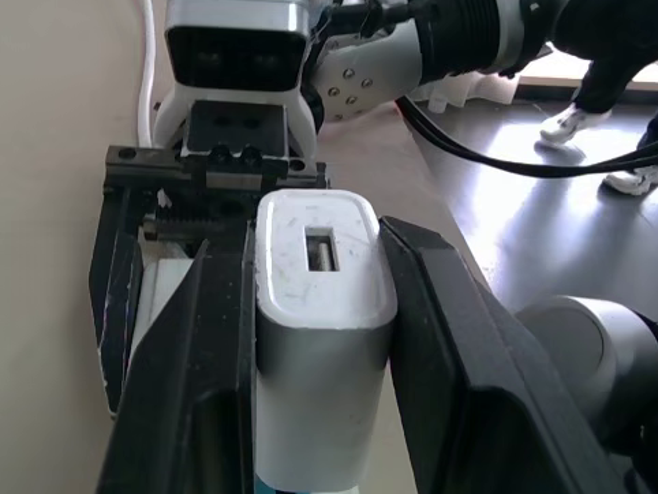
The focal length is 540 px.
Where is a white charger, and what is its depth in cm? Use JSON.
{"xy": [320, 320], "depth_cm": 7.7}
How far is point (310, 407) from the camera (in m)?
0.087
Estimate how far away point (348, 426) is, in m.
0.092
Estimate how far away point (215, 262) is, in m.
0.084
